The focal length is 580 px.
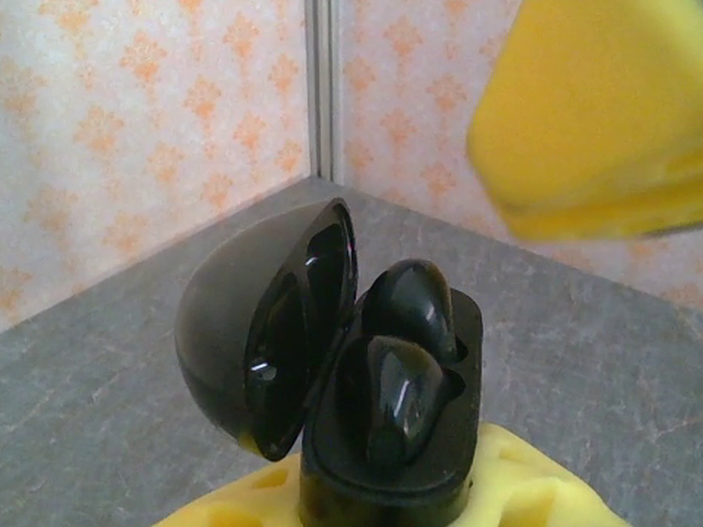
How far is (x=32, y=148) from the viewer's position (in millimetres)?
573

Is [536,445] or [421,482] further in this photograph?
[536,445]

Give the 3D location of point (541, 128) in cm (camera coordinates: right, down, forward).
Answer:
(2.6, -1.9, 7.8)

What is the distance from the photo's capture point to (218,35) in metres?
0.702

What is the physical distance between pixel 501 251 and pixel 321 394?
26.92 inches

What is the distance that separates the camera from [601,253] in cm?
71.8

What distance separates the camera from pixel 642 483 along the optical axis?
439mm

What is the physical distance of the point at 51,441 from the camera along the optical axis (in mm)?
475

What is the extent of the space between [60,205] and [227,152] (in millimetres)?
232

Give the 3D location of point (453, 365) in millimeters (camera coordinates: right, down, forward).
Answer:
(14, 14, 77)

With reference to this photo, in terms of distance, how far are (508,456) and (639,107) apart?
0.048 m

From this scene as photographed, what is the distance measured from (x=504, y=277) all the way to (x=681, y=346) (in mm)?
199

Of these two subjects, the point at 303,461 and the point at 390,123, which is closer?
the point at 303,461

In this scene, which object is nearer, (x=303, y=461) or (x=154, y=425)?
(x=303, y=461)

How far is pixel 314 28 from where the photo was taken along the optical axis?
80.5cm

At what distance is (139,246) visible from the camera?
71.2cm

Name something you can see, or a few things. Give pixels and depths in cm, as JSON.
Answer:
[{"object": "black charging case", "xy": [394, 473], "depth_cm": 6.1}]

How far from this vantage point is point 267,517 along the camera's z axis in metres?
0.067
